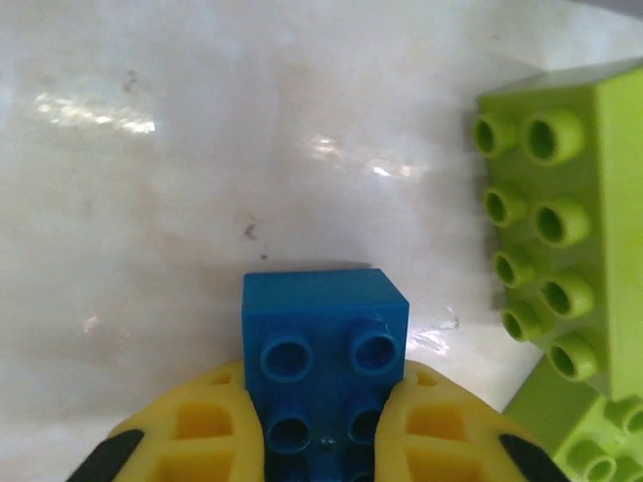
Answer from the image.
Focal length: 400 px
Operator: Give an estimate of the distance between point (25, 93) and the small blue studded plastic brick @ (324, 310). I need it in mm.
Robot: approx. 67 millimetres
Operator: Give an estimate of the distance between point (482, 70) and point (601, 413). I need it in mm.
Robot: approx. 88 millimetres
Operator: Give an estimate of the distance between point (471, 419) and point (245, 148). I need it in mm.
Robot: approx. 66 millimetres
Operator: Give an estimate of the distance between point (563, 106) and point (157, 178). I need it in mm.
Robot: approx. 76 millimetres
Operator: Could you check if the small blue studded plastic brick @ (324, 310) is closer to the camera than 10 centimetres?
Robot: yes
